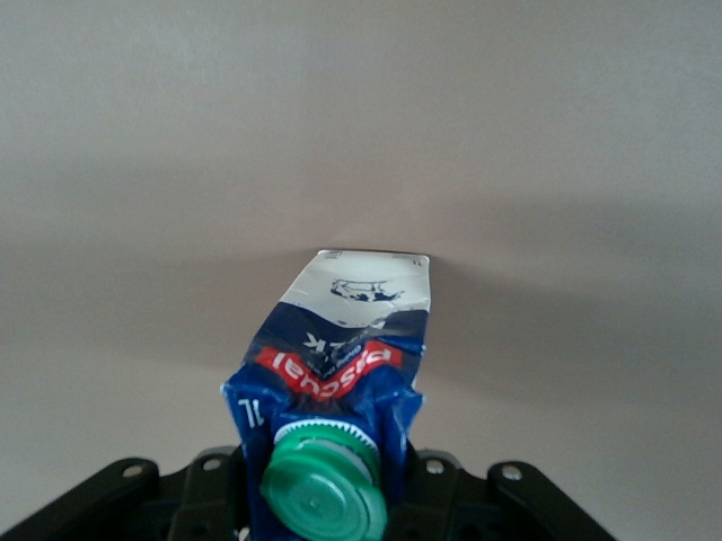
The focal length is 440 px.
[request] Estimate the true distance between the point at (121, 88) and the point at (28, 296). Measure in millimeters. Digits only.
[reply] 191
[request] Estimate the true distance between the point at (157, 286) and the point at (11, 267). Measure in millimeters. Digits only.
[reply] 122
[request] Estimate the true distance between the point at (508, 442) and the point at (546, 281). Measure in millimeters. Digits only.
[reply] 138
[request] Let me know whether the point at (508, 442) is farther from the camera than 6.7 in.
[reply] Yes.
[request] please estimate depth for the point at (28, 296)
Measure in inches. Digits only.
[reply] 13.8
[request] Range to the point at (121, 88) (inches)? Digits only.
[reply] 11.4
